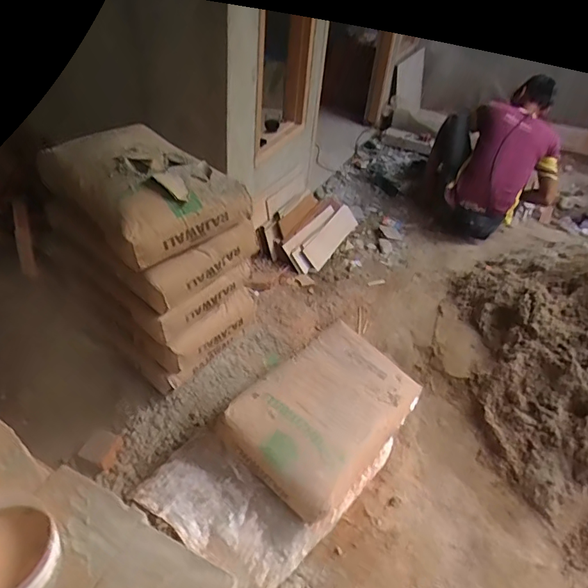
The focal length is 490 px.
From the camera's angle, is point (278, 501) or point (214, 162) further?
point (214, 162)

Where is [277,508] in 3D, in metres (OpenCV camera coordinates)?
(-0.046, 0.576, 1.307)

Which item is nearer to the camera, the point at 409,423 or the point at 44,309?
the point at 409,423

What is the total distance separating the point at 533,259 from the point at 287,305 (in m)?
1.248

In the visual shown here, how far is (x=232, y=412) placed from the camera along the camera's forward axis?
1333mm

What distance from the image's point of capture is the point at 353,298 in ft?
7.678

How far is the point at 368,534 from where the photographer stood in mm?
1413

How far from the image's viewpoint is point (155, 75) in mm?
1751

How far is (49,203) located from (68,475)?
3.119 feet

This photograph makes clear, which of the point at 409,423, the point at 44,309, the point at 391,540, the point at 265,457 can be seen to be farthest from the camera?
the point at 44,309

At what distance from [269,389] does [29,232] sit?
1607mm

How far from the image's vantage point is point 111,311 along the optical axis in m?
1.589

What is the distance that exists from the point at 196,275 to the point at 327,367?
498 mm

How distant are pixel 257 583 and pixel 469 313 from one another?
1.396 metres

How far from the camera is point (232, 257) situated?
4.788 feet

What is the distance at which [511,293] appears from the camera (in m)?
2.071

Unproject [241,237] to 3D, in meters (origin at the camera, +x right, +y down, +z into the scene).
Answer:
(-0.157, -0.168, 1.444)

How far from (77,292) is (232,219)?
0.638 m

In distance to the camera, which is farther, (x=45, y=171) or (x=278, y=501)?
(x=45, y=171)

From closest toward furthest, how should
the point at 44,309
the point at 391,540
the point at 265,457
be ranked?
the point at 265,457, the point at 391,540, the point at 44,309

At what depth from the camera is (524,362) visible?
176.5cm

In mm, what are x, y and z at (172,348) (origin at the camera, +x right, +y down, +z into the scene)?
(-364, 162, 1456)

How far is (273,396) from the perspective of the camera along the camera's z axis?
139.8 centimetres
